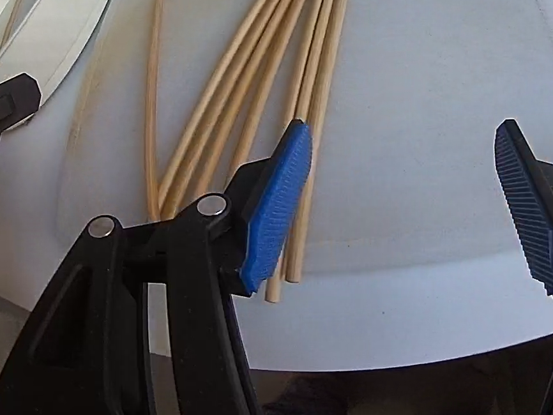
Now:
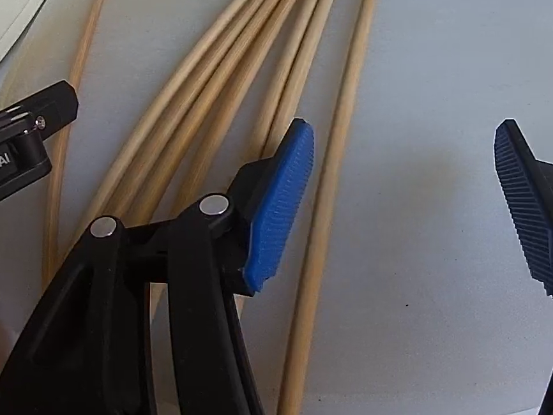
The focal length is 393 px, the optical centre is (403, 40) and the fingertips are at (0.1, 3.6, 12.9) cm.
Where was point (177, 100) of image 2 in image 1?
[224, 83]
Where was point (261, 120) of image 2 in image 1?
[290, 97]
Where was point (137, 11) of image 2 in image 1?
[193, 3]
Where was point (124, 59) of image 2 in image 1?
[187, 46]
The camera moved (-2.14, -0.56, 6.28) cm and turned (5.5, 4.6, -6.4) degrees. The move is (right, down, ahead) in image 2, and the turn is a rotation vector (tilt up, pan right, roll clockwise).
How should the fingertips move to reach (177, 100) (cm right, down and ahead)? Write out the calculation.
Same point in image 1: (224, 83)
Lens distortion: too large to triangulate
Depth by eye ≈ 14.1 cm
Right of the camera ≈ -9.3 cm
Down from the camera ≈ 2.5 cm
Offset = (right, down, depth) - fingertips = (-9.3, 2.5, 14.1) - (0.1, 3.6, 12.9) = (-9.4, -1.1, 1.2) cm
Between the fingers? no
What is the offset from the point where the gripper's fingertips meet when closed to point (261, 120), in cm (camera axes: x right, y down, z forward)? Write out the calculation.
Same point in image 1: (290, 97)
Lens distortion: too large to triangulate
Depth by eye ≈ 13.6 cm
Right of the camera ≈ -5.2 cm
Down from the camera ≈ 3.0 cm
Offset = (right, down, depth) - fingertips = (-5.2, 3.0, 13.6) - (0.1, 3.6, 12.9) = (-5.3, -0.6, 0.7) cm
Between the fingers? no
